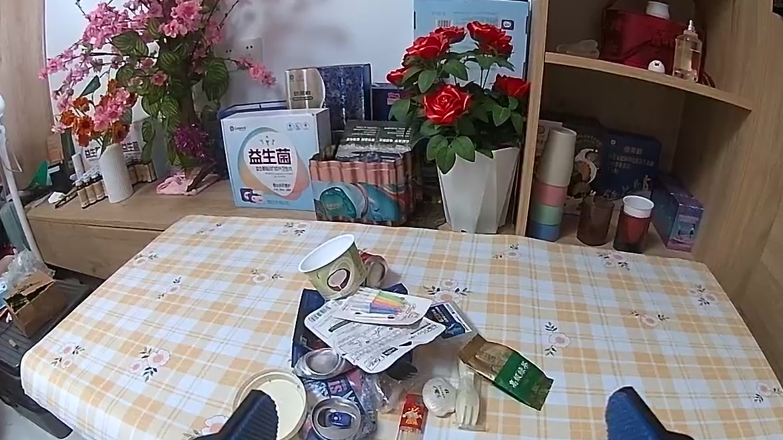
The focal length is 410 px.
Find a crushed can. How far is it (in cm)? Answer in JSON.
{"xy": [339, 419], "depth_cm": 38.6}
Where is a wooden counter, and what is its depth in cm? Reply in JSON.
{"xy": [109, 216], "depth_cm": 97.0}
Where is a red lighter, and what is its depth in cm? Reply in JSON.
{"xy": [409, 427], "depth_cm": 40.8}
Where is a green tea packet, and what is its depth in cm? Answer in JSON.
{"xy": [512, 373], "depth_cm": 46.5}
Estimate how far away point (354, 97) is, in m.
0.887
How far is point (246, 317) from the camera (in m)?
0.554
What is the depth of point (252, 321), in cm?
54.9
